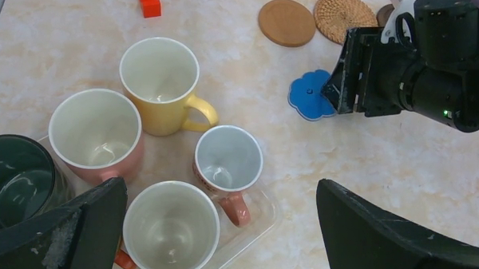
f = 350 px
To keep the dark cup at (7, 185) from colliding with the pink cup at (228, 153), which sideways direction in the image should it not be moved, right or left?
right

If a person looks straight into the lens, is the dark cup at (7, 185) on their left side relative to the pink handle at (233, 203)?
no

If x increases rightward in the image, is the image x of the pink handle minus the image x of the yellow cup at (157, 65) positive or negative?
positive

To set a sponge in the opposite half of the image from the yellow cup at (157, 65), should the robot put it in the left or right half?
right

